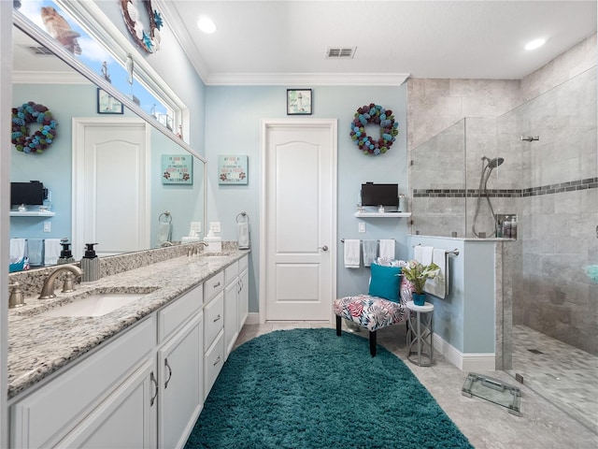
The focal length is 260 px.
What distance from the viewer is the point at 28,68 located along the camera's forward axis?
1.04 m

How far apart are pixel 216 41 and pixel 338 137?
5.17 feet

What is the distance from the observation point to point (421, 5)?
2.10 meters

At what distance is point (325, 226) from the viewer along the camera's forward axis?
318cm

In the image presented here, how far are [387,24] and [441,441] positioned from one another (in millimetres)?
3021

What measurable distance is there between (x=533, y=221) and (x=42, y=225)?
3.43 metres

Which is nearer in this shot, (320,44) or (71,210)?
(71,210)

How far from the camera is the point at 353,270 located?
10.3 feet

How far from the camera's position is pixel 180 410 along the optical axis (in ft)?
4.05

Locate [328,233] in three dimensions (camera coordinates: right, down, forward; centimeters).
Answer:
(35, 11, 317)

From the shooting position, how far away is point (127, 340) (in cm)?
85

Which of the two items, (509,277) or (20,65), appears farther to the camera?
(509,277)

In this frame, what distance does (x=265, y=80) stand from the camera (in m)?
3.11

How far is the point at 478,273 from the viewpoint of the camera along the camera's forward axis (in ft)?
6.91

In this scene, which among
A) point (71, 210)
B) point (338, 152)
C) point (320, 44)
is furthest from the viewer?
point (338, 152)

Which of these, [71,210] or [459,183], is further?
[459,183]

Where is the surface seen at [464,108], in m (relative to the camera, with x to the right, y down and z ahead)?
(1.97, -1.38, 3.14)

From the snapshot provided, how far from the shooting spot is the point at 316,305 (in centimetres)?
317

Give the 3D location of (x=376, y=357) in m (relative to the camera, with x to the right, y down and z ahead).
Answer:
(0.66, 1.14, 2.26)

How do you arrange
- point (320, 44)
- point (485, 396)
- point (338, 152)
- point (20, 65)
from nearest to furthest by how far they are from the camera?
point (20, 65), point (485, 396), point (320, 44), point (338, 152)

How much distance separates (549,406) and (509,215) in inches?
57.5

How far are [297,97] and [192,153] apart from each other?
139 cm

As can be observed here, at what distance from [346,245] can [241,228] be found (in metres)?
1.22
